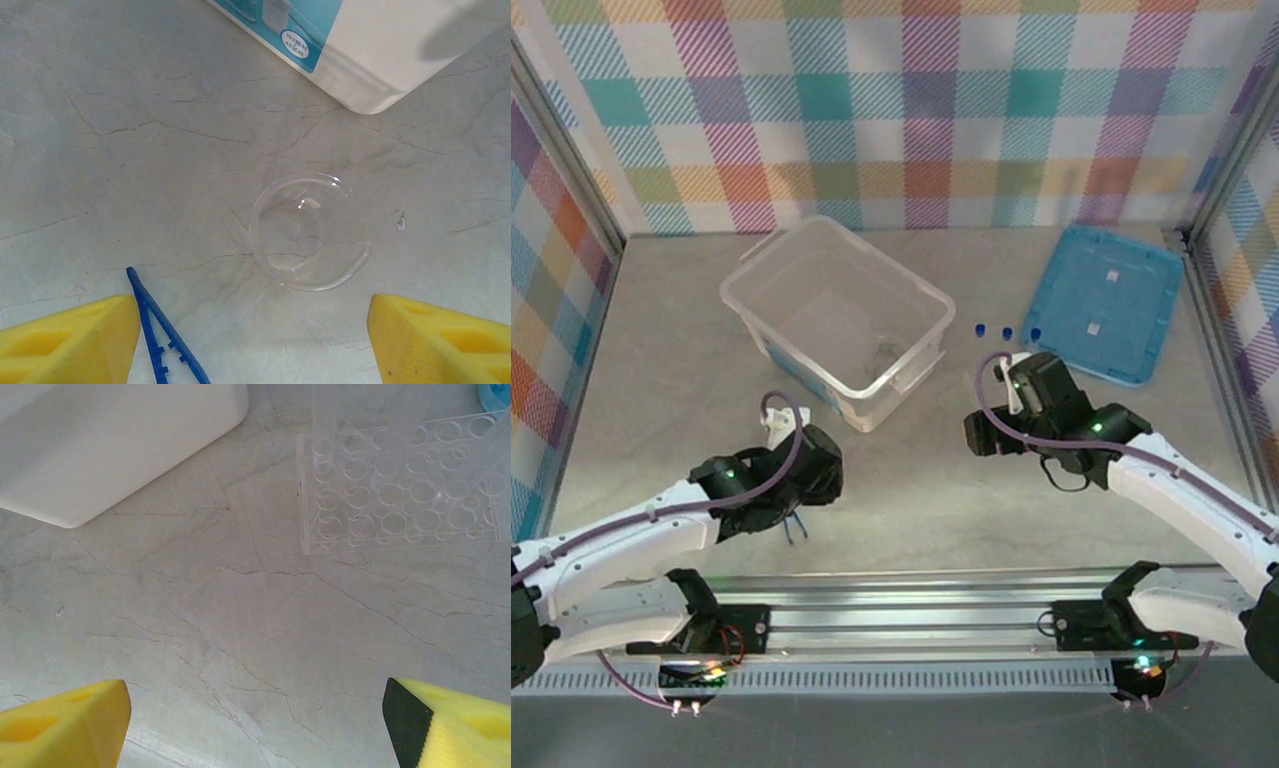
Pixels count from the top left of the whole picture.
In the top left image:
is the gripper right of the tweezers seen at column 148, row 330
(Y/N)
Y.
gripper to the box seen at column 399, row 56: go left or go right?
Hmm, right.
